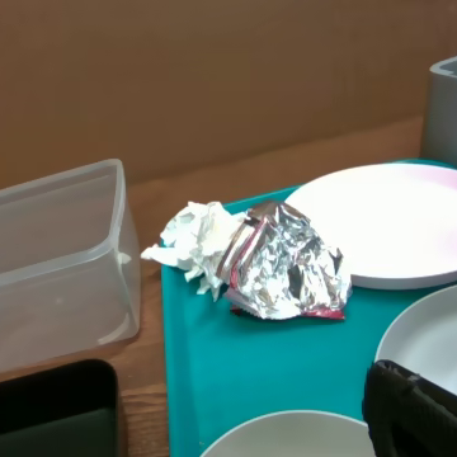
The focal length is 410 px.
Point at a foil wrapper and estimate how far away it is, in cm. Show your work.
Position in the image: (283, 272)
Edges: (232, 237), (344, 305)
Size in the image = sqrt((344 - 232)^2 + (305 - 237)^2) = 131 px
True size: about 9.4 cm
Depth = focal length * true size / size in the image = 410 * 9.4 / 131 = 29.4 cm
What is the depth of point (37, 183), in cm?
43.9
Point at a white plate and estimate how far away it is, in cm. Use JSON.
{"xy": [418, 221], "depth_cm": 36.7}
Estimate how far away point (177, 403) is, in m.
0.267
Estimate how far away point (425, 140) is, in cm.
45.0
